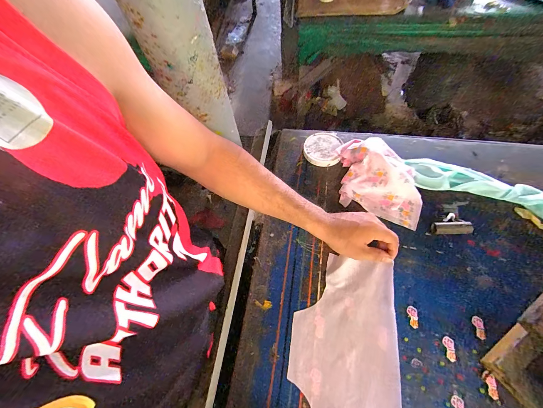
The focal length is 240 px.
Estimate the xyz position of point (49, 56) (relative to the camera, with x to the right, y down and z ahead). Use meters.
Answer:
(-0.145, -0.096, 0.159)

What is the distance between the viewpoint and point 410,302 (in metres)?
0.42

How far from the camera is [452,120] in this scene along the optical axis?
1800mm

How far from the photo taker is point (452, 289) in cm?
43.1

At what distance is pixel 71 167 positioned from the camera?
16.5 cm

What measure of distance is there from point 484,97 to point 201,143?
201.7 centimetres

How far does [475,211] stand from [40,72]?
65.9 centimetres

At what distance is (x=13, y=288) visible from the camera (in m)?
0.14

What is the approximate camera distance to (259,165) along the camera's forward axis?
1.365 ft

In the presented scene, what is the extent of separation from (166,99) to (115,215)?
17.3 cm

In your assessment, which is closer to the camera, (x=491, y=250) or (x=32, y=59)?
(x=32, y=59)

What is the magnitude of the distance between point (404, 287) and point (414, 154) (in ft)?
1.10

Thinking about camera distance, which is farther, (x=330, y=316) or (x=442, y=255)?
(x=442, y=255)

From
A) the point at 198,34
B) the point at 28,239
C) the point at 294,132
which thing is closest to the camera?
the point at 28,239

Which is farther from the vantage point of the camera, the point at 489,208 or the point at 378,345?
the point at 489,208

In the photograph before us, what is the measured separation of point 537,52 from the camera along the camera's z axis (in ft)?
3.49

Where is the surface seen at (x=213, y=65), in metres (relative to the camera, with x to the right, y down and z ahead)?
(-0.098, -0.237, 0.416)

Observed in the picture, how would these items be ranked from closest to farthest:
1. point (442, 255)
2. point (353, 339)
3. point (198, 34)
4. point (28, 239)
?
point (28, 239)
point (198, 34)
point (353, 339)
point (442, 255)

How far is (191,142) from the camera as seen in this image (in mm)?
338

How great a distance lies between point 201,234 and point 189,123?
0.708 ft

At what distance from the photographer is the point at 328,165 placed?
559 millimetres

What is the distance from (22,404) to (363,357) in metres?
0.40

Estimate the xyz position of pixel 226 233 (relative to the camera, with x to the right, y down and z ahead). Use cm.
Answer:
(-8.6, 5.7, 47.0)
